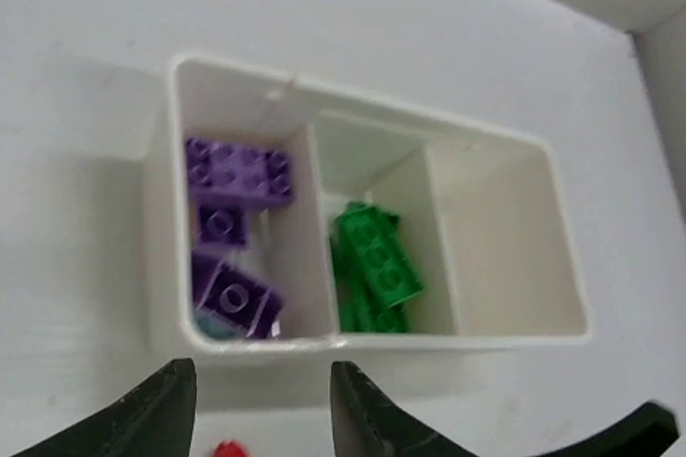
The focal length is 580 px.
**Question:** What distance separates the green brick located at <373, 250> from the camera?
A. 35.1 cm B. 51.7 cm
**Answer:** A

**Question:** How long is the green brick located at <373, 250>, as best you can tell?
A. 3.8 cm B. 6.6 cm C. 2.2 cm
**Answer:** B

